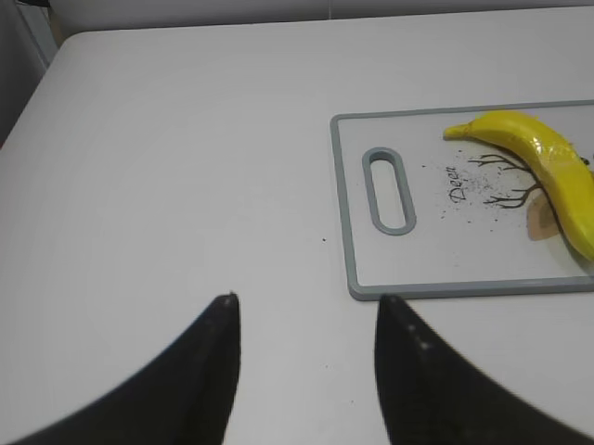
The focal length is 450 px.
Question: What's the forward offset of the banana from the fingertips along the tool axis? Roughly is fine.
Answer: Still 280 mm.

Question: Does the banana appear on the left or right relative to the tool tip?
Answer: right

